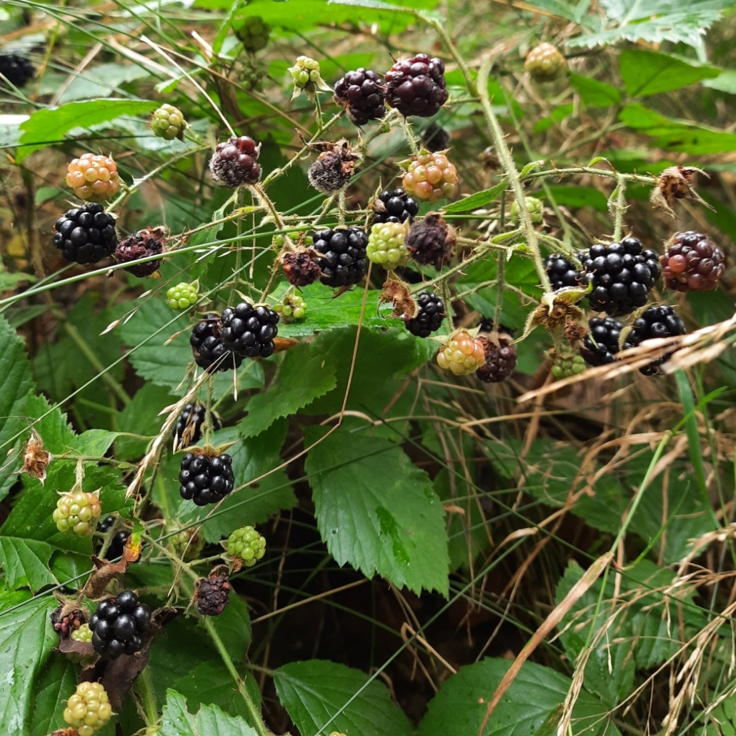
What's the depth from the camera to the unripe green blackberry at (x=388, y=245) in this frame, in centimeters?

20.6 cm

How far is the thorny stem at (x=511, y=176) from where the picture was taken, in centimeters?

21.9 cm

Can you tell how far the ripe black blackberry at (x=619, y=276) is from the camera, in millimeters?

206 mm

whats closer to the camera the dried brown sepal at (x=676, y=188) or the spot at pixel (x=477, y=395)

The dried brown sepal at (x=676, y=188)

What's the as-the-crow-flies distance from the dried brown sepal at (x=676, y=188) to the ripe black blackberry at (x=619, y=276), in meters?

0.029 m

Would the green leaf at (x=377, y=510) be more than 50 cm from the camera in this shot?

No

